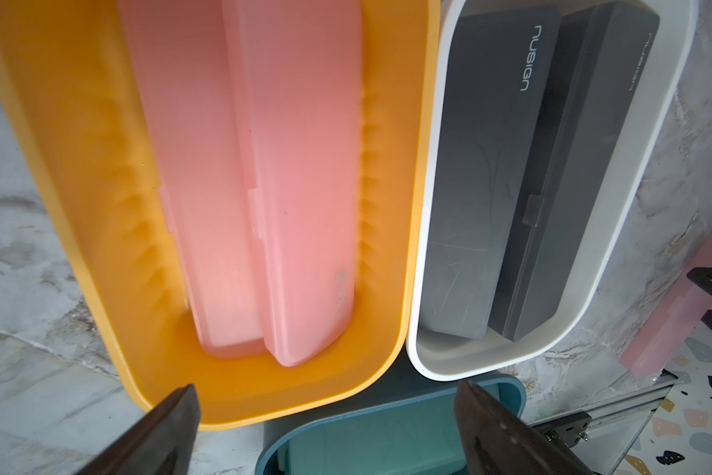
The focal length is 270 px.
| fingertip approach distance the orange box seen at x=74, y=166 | 0.06m |
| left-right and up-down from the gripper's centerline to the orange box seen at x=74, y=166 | 0.11m left, then 0.07m up |
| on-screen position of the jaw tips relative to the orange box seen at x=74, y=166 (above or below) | below |
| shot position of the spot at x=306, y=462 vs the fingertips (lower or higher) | lower |
